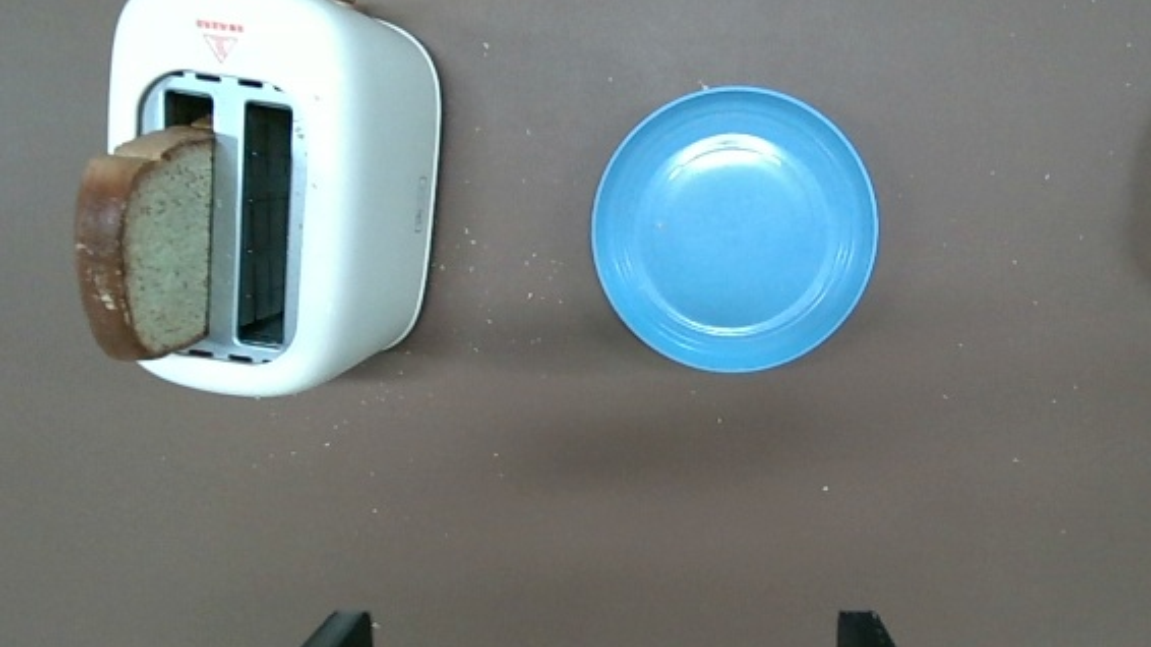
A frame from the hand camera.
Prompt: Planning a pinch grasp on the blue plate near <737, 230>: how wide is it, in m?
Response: That'd be about 0.199 m.

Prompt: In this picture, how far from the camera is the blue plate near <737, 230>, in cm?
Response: It's roughly 56.6 cm from the lens.

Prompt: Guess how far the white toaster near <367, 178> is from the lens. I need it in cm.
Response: 42.9 cm.

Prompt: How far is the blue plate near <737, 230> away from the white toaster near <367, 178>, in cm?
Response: approx 25.6 cm

